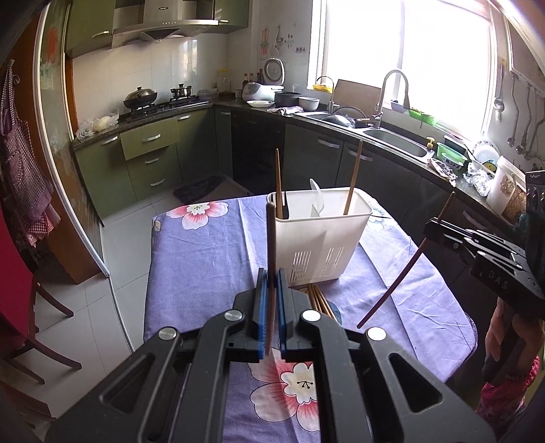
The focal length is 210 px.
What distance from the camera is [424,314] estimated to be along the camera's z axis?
0.958 feet

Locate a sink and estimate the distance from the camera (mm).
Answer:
[395,140], 1028 mm

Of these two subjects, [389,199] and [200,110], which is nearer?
[389,199]

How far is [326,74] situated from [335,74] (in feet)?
0.31

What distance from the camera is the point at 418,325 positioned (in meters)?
0.28

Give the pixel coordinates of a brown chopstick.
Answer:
(271, 239)

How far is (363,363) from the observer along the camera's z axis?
6.1 cm

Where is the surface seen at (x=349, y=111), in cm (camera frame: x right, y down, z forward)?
(53.6, -76.0, 120.9)

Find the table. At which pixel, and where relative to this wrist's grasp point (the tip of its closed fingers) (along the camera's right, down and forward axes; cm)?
(204, 259), offset (-12.7, 3.5, 26.0)

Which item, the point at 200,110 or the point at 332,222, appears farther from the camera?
the point at 200,110

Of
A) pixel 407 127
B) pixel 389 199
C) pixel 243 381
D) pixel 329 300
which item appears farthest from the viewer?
pixel 407 127

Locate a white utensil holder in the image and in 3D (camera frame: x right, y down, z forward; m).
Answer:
(318, 242), at (0.066, 0.025, 0.280)

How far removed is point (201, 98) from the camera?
6.171 ft

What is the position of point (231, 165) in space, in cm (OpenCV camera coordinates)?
(-35.0, -52.7, 182.6)

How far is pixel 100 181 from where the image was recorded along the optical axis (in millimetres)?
1231

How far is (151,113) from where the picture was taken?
1.36m

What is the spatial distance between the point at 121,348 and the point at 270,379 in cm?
105.5

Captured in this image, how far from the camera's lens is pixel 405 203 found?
2.559 feet

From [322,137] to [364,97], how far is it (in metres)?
0.60

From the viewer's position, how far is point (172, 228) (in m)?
0.45

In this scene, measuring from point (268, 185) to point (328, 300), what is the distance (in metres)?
1.29
